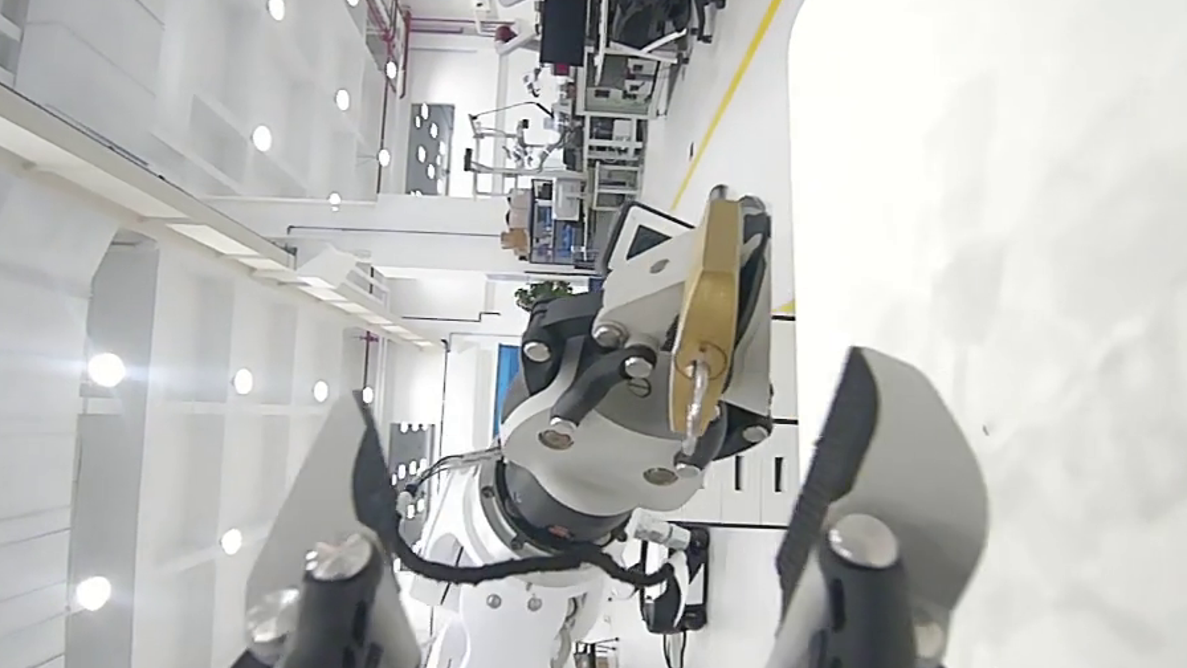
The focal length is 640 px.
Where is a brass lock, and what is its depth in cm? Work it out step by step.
Location: (710, 301)
Edge pixels: (690, 437), (728, 199)
Apparent size = √((728 − 690)² + (437 − 199)²) = 241 px
Real size ≈ 5.5 cm
Distance = focal length × real size / apparent size = 640 × 5.5 / 241 = 14.6 cm
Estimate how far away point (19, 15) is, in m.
2.643
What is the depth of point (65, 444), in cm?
300.7
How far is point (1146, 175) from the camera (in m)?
0.188
